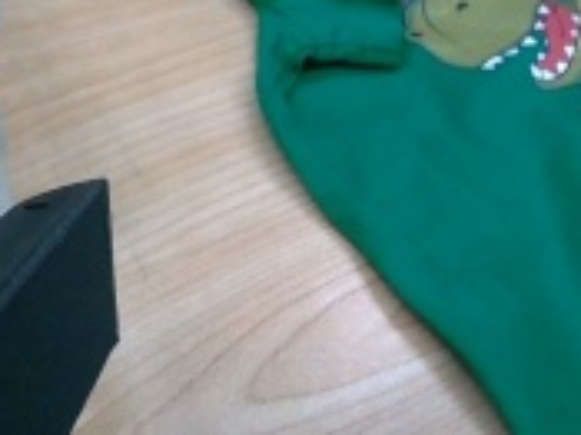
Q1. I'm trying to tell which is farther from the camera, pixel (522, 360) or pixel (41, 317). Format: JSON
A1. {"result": "pixel (522, 360)"}

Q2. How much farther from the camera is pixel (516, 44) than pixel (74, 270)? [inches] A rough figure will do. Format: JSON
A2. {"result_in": 6}

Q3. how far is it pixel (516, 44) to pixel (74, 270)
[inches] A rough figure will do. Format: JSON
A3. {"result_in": 8}

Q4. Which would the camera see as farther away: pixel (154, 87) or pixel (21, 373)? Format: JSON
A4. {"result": "pixel (154, 87)"}

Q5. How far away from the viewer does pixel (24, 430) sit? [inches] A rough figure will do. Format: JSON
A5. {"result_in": 3}

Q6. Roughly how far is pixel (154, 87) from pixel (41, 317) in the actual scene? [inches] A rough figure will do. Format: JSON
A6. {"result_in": 7}

